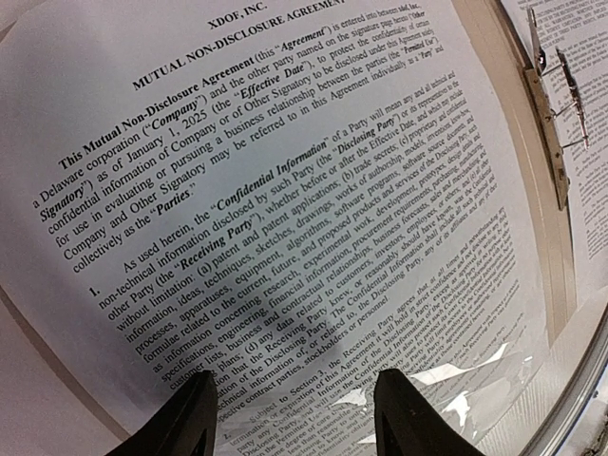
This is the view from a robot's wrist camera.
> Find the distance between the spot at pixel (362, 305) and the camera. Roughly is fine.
around 0.11 m
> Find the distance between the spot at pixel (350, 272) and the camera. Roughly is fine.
around 0.11 m
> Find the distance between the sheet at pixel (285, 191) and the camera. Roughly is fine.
around 0.10 m
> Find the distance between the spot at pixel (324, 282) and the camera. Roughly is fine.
around 0.10 m
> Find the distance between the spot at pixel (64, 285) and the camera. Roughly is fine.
around 0.08 m
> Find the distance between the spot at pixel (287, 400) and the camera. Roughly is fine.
around 0.10 m
